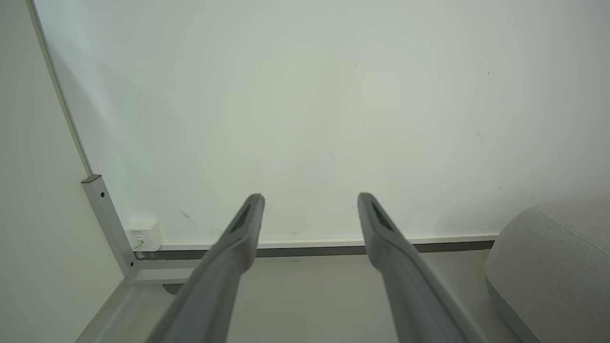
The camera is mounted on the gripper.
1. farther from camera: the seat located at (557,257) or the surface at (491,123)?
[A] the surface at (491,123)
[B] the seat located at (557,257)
A
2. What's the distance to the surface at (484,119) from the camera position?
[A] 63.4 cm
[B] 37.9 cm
A
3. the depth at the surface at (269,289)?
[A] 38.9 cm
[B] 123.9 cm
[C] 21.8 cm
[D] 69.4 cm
D
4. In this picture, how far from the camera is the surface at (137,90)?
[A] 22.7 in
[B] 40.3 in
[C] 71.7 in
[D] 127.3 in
A
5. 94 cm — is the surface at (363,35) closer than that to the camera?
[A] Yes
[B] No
A
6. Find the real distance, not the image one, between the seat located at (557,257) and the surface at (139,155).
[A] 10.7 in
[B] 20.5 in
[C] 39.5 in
C
